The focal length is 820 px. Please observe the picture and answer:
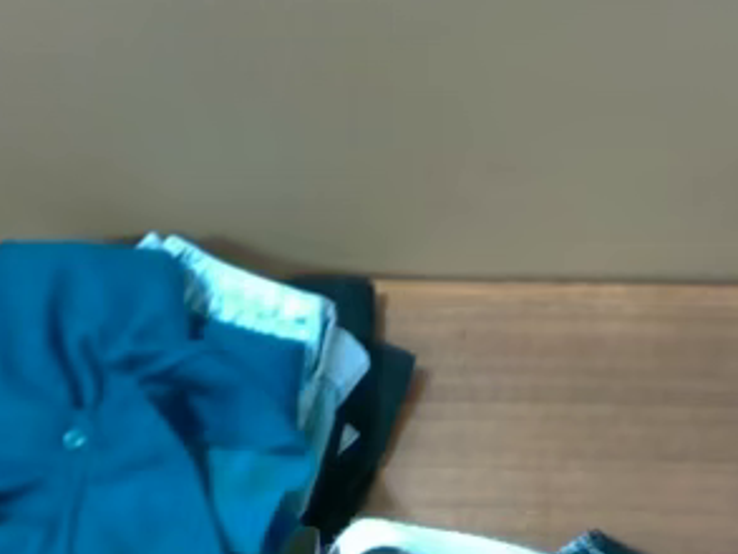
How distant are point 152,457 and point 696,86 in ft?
1.140

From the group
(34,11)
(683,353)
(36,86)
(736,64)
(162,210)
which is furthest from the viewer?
(162,210)

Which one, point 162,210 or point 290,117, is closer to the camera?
point 290,117

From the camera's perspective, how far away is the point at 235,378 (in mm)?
466

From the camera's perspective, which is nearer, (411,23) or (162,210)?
(411,23)

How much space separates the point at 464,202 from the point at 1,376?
1.009ft

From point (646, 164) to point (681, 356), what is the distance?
13.6 cm

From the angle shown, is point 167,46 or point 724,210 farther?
point 724,210

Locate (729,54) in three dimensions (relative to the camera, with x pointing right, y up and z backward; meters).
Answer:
(0.182, 0.113, -0.419)

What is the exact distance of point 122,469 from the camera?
0.430 metres

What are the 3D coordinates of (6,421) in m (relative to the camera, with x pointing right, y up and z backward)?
(-0.211, -0.084, -0.467)

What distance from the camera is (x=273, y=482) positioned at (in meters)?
0.429

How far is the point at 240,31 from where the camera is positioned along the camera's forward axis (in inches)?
17.57

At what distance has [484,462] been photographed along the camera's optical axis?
1.697ft

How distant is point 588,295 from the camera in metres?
0.583

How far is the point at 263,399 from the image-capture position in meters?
0.455

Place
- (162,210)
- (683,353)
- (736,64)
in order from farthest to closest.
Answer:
(162,210) → (683,353) → (736,64)

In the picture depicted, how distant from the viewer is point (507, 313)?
584 mm

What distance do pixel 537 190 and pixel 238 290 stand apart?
20.1 centimetres

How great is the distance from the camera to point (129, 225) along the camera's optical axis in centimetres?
60.6

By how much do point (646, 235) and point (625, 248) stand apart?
17 mm

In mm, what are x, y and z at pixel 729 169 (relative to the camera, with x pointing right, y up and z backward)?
(211, 63, -484)

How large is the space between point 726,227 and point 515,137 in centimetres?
15.6
